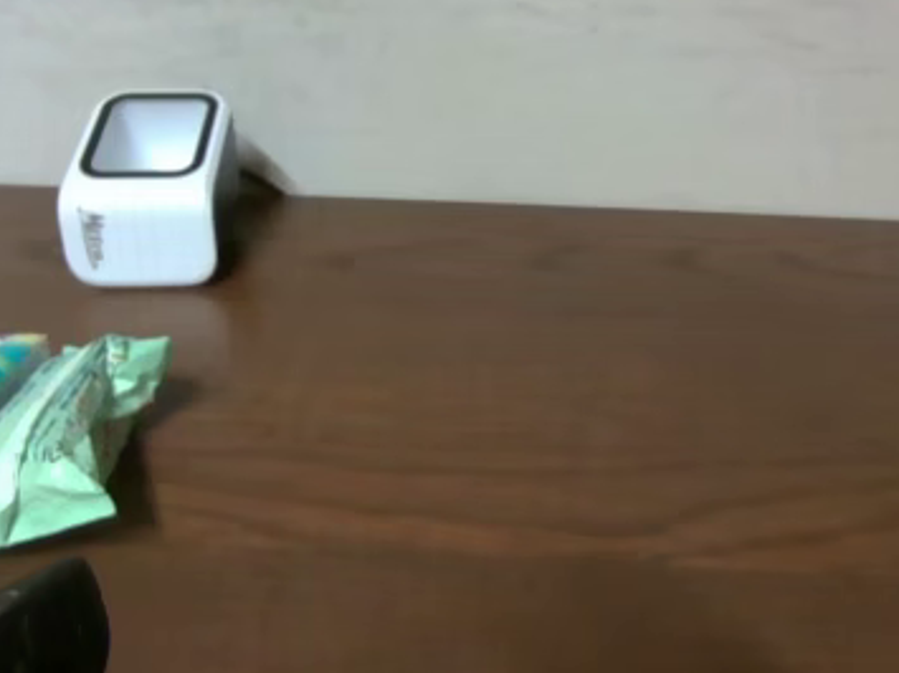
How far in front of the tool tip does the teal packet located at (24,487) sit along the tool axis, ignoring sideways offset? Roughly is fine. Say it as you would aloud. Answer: One hundred seventy-four millimetres
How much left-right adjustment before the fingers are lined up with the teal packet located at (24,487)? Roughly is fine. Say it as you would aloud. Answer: Left: one hundred seventy-eight millimetres
